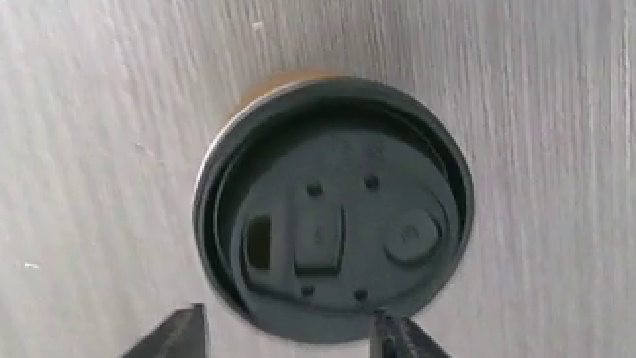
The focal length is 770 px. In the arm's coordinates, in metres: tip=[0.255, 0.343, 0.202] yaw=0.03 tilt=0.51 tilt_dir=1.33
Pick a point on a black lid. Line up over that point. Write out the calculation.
Black lid: pixel (335, 186)
Spot straight below the gripper: (256, 194)
Offset right in the picture: about 0.024 m
Offset up in the picture: about 0.001 m
Picture right, in the arm's axes = (cos(yaw), sin(yaw)) = (cos(0.03), sin(0.03)) = (1.000, 0.030)
Picture up, in the arm's axes = (-sin(yaw), cos(yaw)) = (-0.030, 1.000)
Move = offset right * picture right + offset up * picture up = 0.024 * (1.000, 0.030) + 0.001 * (-0.030, 1.000) = (0.024, 0.002) m
Target = tip + move = (0.255, 0.343) + (0.024, 0.002) = (0.279, 0.345) m
Distance to move = sqrt(0.024^2 + 0.002^2) = 0.024 m
Lined up before moving (within 0.02 m)? 0.024 >= 0.02, so no
